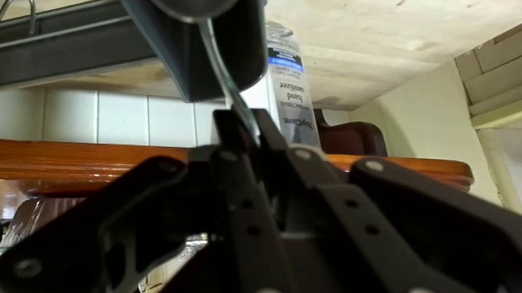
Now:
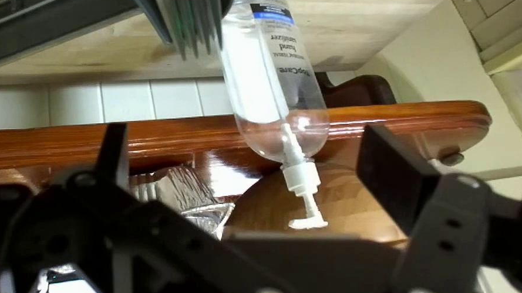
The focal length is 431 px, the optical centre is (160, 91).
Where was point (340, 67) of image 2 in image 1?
[336, 107]
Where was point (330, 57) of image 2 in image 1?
[329, 97]
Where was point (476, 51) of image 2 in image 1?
[467, 105]
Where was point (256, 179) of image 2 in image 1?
hidden
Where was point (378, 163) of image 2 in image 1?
on the gripper
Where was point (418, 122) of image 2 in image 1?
hidden
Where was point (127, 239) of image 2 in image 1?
on the gripper
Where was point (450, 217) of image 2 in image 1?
on the gripper
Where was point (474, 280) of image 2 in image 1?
on the gripper
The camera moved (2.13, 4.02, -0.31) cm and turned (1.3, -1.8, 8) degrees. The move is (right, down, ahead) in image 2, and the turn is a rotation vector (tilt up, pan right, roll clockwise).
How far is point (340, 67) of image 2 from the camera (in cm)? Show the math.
Same point in image 1: (336, 107)
Lens distortion: small
Corrected for the turn = (336, 107) rotated by (-1.3, 1.8, -8) degrees = (353, 91)
Shift in y = 91 - 67 = 24 px
Pixels from centre = 91 - 91 = 0 px
Depth = (focal length * move down - pixels from centre * move ahead) / shift = (431 * 4.02 - 0 * (-0.31)) / 24 = (1732.62 - 0) / 24 = 1732.62 / 24 = 72.2 cm
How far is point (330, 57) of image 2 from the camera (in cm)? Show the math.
Same point in image 1: (329, 97)
Lens distortion: small
Corrected for the turn = (329, 97) rotated by (-1.3, 1.8, -8) degrees = (345, 82)
Shift in y = 82 - 57 = 25 px
Pixels from centre = 82 - 91 = -9 px
Depth = (focal length * move down - pixels from centre * move ahead) / shift = (431 * 4.02 - (-9) * (-0.31)) / 25 = (1732.62 - 2.79) / 25 = 1729.83 / 25 = 69.2 cm
